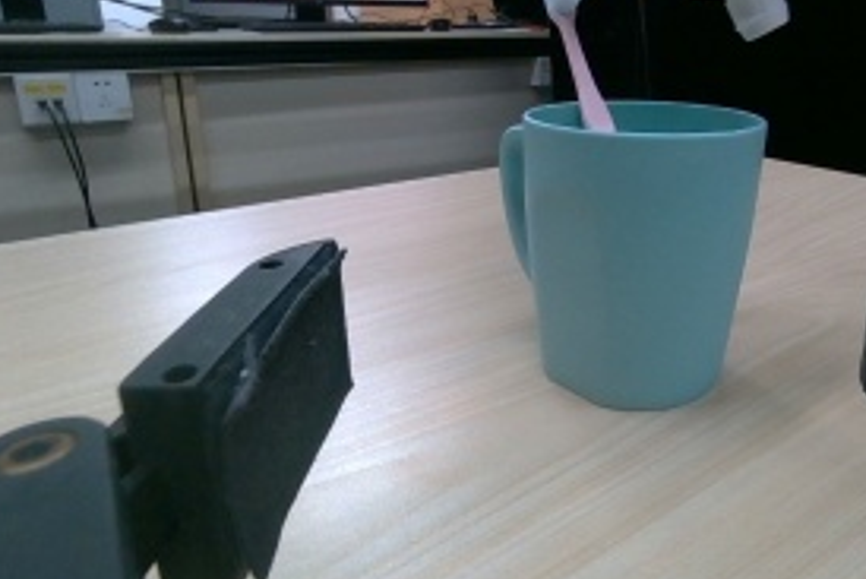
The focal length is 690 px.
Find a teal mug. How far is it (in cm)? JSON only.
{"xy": [636, 248], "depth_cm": 22.2}
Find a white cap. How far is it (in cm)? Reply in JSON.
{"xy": [756, 7], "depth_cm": 23.2}
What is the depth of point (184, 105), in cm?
133.7
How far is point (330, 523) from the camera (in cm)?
19.1
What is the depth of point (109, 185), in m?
1.28
